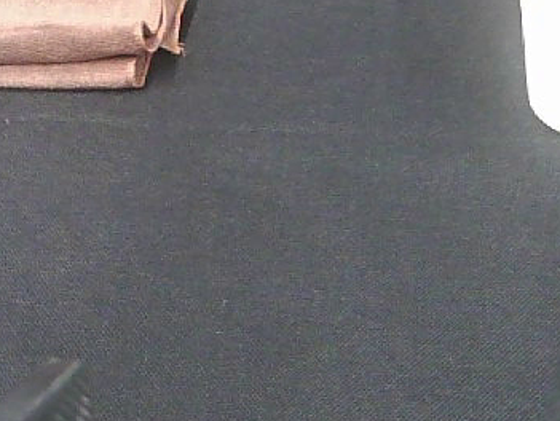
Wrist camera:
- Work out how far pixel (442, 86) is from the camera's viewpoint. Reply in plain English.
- Pixel (442, 86) sits 490 millimetres from the camera.
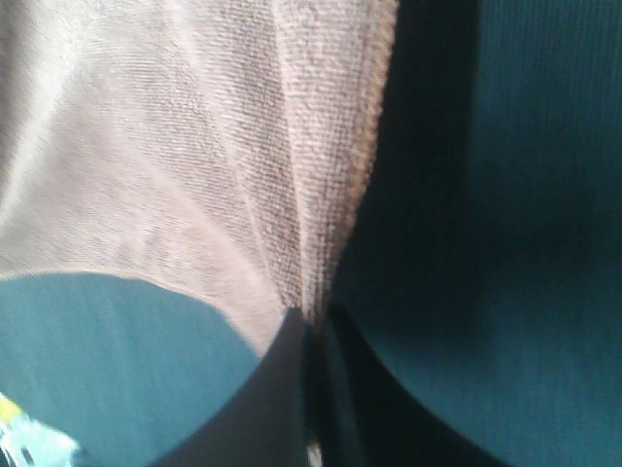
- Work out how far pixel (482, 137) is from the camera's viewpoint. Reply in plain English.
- Pixel (482, 137) sits 113 millimetres from the camera.
